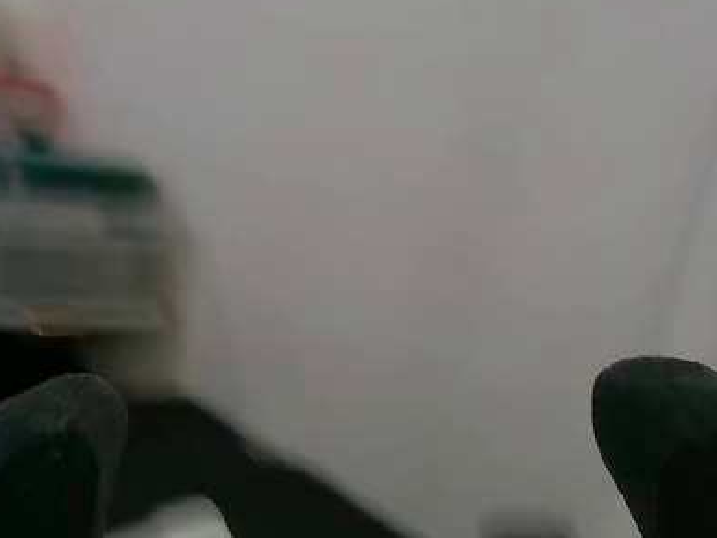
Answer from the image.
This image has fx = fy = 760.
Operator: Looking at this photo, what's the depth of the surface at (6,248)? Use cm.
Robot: 93.2
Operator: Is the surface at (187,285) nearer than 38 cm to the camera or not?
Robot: no
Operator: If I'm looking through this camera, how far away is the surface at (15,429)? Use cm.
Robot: 7.3
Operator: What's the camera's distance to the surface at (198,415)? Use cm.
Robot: 91.2
